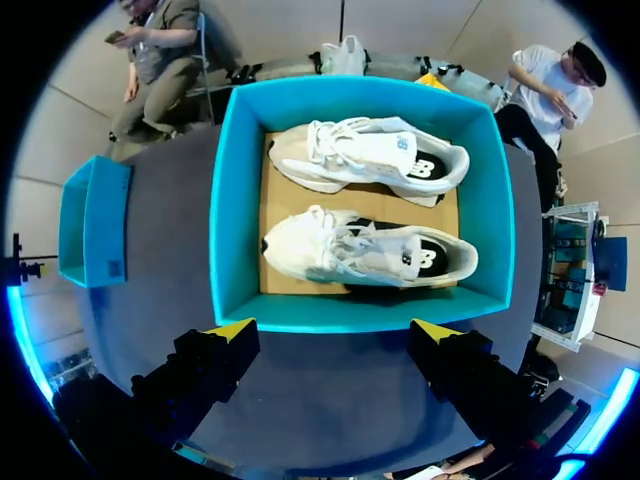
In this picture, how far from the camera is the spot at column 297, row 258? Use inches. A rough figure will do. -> About 11 in.
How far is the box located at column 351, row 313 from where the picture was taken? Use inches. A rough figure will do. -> About 10 in.
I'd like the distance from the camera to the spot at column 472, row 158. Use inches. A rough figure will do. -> About 11 in.
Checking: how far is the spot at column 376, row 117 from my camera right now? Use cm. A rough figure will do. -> About 29 cm.
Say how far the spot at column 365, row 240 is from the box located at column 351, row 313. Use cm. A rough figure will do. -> About 9 cm.
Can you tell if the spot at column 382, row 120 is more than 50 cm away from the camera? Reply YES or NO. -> NO.
